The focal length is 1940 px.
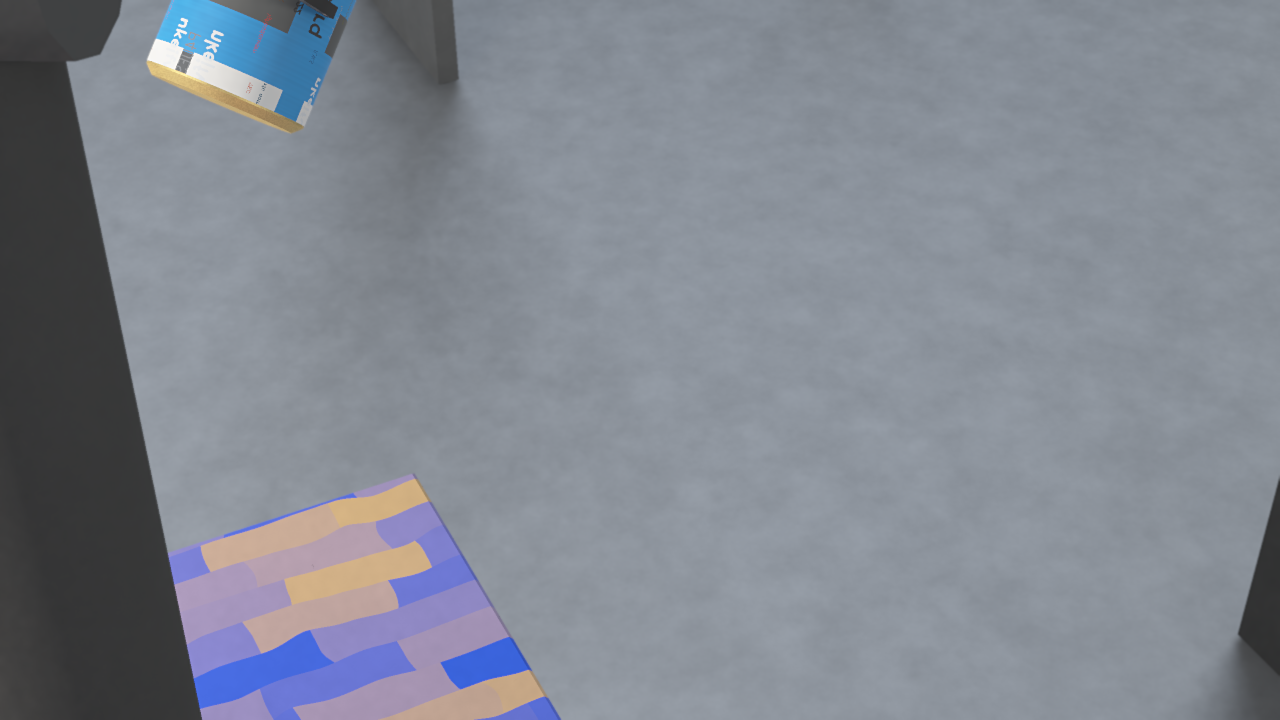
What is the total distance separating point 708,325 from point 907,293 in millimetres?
275

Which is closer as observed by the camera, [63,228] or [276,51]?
[63,228]

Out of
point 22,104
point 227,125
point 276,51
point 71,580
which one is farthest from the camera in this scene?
point 227,125

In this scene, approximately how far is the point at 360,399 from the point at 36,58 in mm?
1975

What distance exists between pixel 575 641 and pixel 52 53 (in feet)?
5.54

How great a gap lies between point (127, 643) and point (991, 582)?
1.68 metres

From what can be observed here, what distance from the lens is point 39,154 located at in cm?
49.3

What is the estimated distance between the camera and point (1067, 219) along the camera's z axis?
8.902 feet

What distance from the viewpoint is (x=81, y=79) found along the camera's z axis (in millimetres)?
3038

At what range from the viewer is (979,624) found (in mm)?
2116

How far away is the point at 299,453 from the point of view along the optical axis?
2346 mm

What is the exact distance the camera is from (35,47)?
45.6 centimetres

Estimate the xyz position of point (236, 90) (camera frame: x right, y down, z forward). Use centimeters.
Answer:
(-17.3, -11.6, 83.4)

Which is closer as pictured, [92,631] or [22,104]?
[22,104]

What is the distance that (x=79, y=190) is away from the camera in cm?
51.4

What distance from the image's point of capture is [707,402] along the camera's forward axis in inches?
95.00

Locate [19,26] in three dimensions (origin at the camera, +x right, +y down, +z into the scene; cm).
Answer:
(-14.2, -7.6, 44.5)

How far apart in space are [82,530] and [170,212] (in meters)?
2.27

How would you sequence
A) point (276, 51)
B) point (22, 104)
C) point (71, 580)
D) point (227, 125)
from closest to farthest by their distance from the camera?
point (22, 104) → point (71, 580) → point (276, 51) → point (227, 125)

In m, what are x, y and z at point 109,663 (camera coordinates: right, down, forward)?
(-0.160, 0.092, 0.587)

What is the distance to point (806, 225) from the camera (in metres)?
2.71

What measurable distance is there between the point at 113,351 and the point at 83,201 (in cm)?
4.9

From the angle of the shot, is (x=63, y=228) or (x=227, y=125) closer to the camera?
(x=63, y=228)
